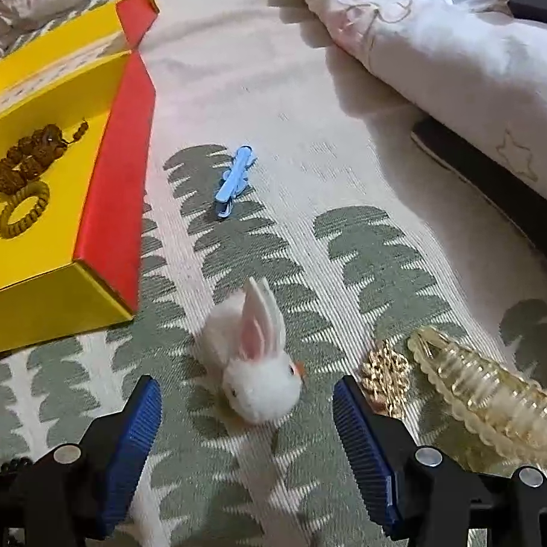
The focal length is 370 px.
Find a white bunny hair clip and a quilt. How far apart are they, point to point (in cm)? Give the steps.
White bunny hair clip: pixel (260, 362), depth ≈ 13.3 cm
Quilt: pixel (492, 54), depth ≈ 14.6 cm
Offset in the image plane ≈ 21.1 cm
Depth offset = 14.6 - 13.3 = 1.3 cm
Straight-line distance = √(offset in the image plane² + depth offset²) = √(21.1² + 1.3²) = 21.1 cm
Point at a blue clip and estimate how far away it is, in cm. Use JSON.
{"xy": [234, 182], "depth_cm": 21.7}
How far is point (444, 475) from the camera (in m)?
0.067
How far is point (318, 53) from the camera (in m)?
0.286
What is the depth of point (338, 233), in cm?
20.0
